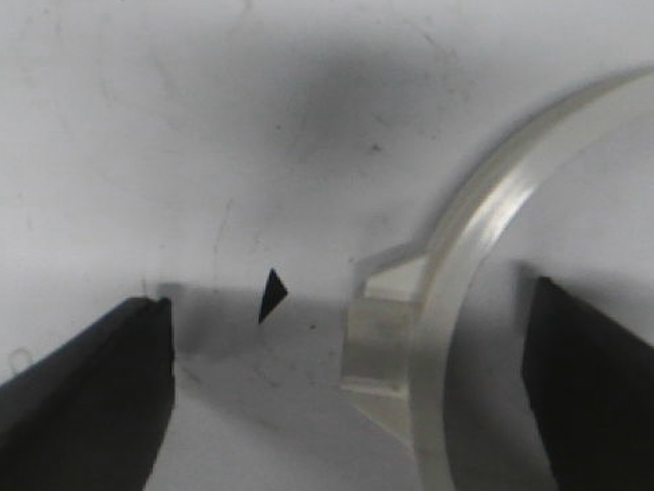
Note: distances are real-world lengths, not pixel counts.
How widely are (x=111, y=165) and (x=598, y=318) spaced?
0.093m

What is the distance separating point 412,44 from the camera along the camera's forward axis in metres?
0.126

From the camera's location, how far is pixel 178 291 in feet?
0.438

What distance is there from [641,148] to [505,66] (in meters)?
0.032

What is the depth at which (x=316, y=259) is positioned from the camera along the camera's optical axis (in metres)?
0.132

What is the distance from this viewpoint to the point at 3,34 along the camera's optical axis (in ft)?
0.414

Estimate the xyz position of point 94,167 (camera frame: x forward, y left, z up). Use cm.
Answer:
(13.0, 4.5, 1.5)

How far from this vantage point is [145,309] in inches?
4.39

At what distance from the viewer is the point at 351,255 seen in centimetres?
13.2

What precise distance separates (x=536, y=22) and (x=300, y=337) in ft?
0.256

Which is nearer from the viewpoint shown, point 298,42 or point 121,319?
point 121,319

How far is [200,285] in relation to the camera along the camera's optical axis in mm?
133

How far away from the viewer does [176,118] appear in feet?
0.421

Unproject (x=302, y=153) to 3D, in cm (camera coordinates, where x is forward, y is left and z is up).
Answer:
(12.9, 0.5, 1.8)

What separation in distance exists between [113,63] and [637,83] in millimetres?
100

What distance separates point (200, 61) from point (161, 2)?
0.044 feet

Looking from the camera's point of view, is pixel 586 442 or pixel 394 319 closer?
pixel 586 442

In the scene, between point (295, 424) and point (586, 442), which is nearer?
point (586, 442)

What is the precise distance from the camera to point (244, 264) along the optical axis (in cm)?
13.3

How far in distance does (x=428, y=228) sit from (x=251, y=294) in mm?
38

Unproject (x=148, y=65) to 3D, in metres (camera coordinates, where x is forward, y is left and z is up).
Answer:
(0.127, 0.035, 0.035)
